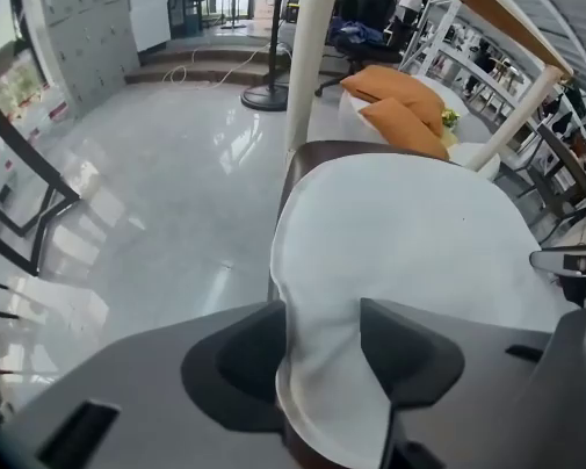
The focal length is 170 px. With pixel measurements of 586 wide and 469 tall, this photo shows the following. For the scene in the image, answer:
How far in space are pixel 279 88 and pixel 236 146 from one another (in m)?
0.669

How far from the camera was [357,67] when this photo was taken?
97.1cm

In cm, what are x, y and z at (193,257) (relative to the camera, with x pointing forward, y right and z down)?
(61.2, -35.9, 8.6)

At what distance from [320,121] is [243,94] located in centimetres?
59.3

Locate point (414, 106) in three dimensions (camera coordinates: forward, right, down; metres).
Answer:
(0.550, 0.539, -0.581)

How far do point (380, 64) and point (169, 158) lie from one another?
154.9cm

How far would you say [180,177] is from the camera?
2.426ft

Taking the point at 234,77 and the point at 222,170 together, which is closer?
the point at 222,170

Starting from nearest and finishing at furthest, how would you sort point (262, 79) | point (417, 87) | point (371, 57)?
point (417, 87)
point (371, 57)
point (262, 79)

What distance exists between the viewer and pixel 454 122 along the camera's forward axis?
23.67 inches

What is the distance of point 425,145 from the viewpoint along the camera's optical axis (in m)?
0.458

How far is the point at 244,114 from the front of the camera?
943mm

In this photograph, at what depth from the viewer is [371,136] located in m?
0.618

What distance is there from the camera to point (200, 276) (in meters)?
0.588

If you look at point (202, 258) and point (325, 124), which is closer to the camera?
point (202, 258)

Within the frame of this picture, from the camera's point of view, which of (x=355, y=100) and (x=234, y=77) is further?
(x=234, y=77)

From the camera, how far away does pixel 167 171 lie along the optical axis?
751mm

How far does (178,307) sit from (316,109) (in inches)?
51.63

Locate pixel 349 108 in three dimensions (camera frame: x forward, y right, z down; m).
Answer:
(0.678, 0.255, -0.600)

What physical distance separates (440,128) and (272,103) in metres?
0.985

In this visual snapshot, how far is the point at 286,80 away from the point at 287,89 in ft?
1.147

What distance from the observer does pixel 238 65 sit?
3.652ft

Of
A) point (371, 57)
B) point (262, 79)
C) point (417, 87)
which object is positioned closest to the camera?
point (417, 87)
